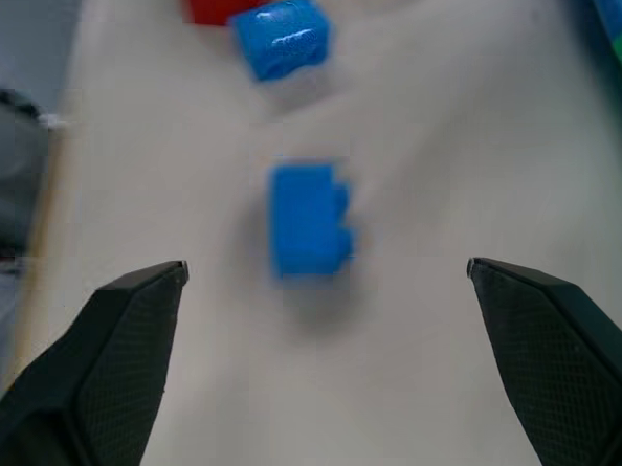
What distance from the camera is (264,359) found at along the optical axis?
0.120 metres

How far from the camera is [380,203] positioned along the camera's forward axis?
0.143m

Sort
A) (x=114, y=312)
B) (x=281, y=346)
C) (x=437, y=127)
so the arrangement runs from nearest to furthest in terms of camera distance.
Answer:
(x=114, y=312), (x=281, y=346), (x=437, y=127)

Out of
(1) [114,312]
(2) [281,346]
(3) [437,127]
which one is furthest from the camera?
(3) [437,127]

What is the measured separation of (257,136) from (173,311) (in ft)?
0.275

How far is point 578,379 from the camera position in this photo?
6.4 cm

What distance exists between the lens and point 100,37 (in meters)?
0.172

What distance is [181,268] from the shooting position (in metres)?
0.098

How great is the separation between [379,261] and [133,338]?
83 mm

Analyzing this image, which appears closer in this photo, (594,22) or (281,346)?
(281,346)

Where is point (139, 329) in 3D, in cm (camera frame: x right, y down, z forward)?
(-3.0, 1.7, 7.3)

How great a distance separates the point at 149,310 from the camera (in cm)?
7.8

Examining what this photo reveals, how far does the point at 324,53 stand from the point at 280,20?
0.021m

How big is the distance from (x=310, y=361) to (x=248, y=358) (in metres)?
0.018

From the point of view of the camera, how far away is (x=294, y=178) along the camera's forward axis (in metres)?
0.130

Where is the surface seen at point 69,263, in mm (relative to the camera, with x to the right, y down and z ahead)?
(-80, 10, 137)

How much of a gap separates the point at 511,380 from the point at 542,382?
0.011 meters

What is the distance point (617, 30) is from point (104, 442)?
7.25 inches

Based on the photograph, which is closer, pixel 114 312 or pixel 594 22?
pixel 114 312

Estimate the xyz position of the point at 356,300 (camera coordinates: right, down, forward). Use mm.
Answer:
(14, 21, 130)

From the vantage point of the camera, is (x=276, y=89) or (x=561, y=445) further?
(x=276, y=89)

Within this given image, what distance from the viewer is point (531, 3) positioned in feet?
0.592

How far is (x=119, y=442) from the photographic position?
6.5cm
